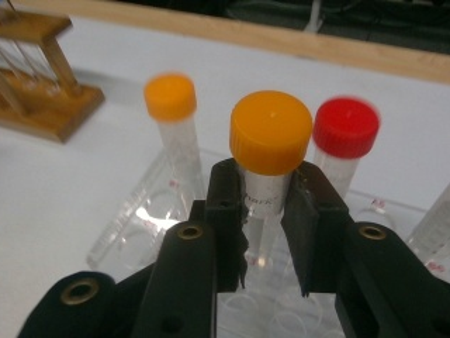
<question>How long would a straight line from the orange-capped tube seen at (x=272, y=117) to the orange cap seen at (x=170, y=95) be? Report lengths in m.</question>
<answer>roughly 0.066m</answer>
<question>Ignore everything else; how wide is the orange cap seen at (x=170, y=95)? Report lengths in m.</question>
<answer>roughly 0.020m</answer>
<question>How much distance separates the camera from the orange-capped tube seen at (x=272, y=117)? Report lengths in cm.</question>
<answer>roughly 6.7cm</answer>
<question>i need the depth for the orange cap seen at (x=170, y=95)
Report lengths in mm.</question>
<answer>roughly 121mm</answer>
